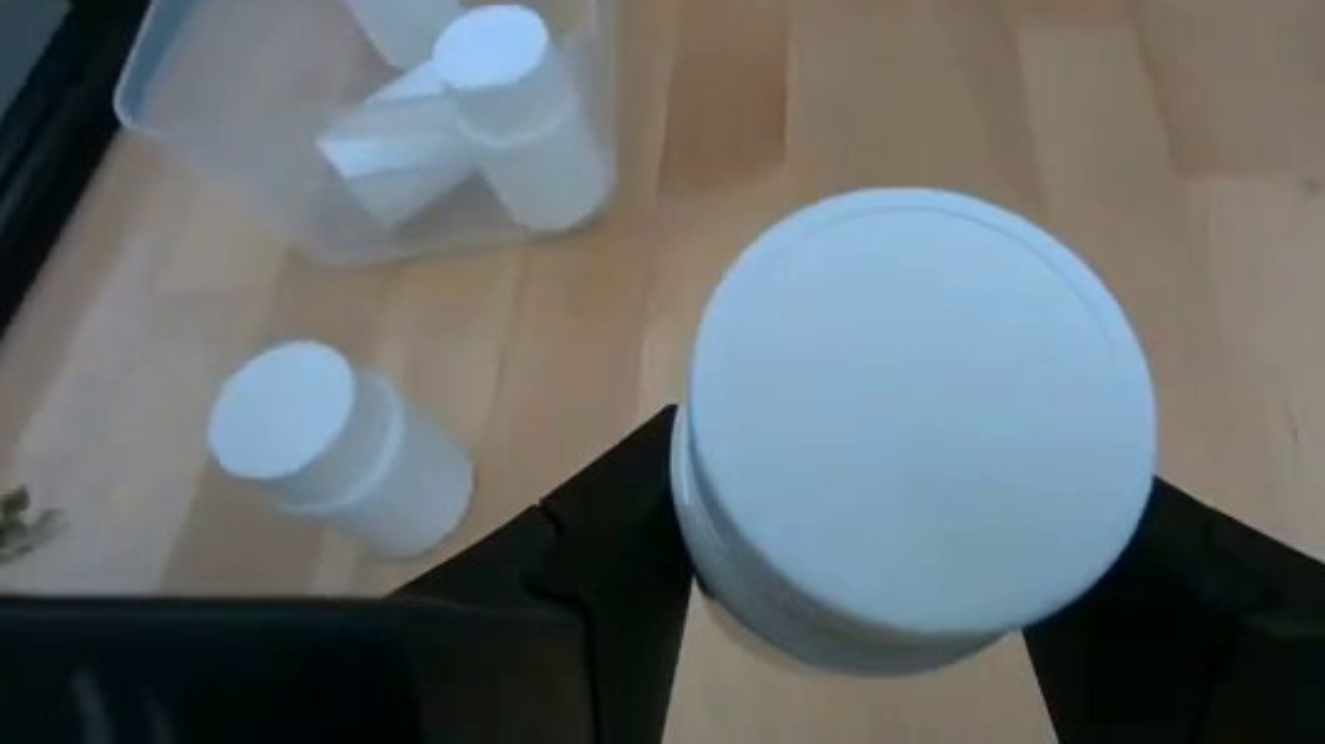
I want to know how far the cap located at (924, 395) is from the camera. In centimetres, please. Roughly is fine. 6 cm
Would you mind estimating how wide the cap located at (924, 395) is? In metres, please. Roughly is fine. 0.03 m
